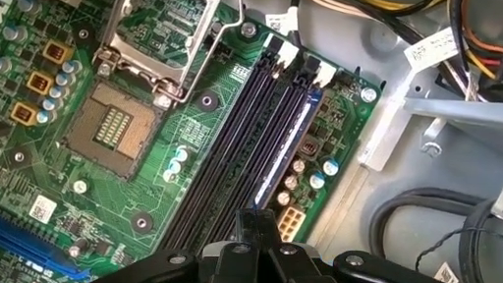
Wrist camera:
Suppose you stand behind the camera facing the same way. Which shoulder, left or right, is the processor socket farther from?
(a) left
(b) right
b
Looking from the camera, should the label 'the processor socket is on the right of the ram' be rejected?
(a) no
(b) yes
b
